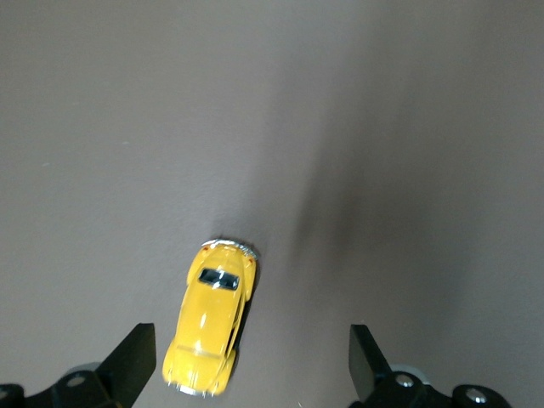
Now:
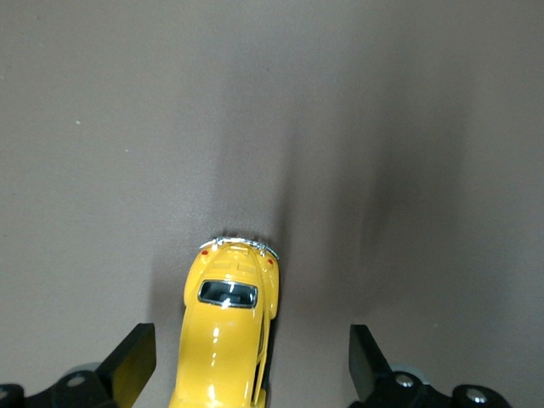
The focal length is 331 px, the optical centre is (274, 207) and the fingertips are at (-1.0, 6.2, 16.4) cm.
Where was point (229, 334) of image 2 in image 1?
[216, 306]
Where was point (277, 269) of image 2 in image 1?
[255, 267]
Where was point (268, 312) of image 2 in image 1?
[244, 295]
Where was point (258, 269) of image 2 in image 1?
[241, 264]
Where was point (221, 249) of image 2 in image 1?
[217, 248]
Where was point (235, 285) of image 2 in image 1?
[224, 273]
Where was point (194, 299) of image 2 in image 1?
[194, 280]
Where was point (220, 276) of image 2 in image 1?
[215, 266]
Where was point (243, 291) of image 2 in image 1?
[229, 279]
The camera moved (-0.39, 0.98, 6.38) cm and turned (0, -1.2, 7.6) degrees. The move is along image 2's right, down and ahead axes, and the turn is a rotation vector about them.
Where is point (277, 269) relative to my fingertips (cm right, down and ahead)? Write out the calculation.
In image 1: (255, 267)
Lens distortion: small
Corrected for the turn = (255, 267) rotated by (0, 1.2, -7.6) degrees = (270, 268)
Disparity in x = 270 - 277 = -7 px, too small to triangulate
Depth ≈ 16.5 cm
Right of the camera = (x - centre x) · depth / focal length = (277 - 274) · 16.5 / 331 = 0.1 cm
Down from the camera = (y - centre y) · depth / focal length = (269 - 207) · 16.5 / 331 = 3.1 cm
Offset = (right, down, depth) - fingertips = (0.1, 3.1, 16.5) - (-1.0, 6.2, 16.4) = (1.1, -3.1, 0.1) cm
Between the fingers? no
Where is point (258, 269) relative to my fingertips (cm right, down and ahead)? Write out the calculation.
In image 1: (241, 264)
Lens distortion: small
Corrected for the turn = (241, 264) rotated by (0, 1.2, -7.6) degrees = (256, 267)
Disparity in x = 256 - 258 = -2 px, too small to triangulate
Depth ≈ 15.6 cm
Right of the camera = (x - centre x) · depth / focal length = (258 - 274) · 15.6 / 331 = -0.8 cm
Down from the camera = (y - centre y) · depth / focal length = (269 - 207) · 15.6 / 331 = 2.9 cm
Offset = (right, down, depth) - fingertips = (-0.8, 2.9, 15.6) - (-1.0, 6.2, 16.4) = (0.2, -3.3, -0.8) cm
Between the fingers? no
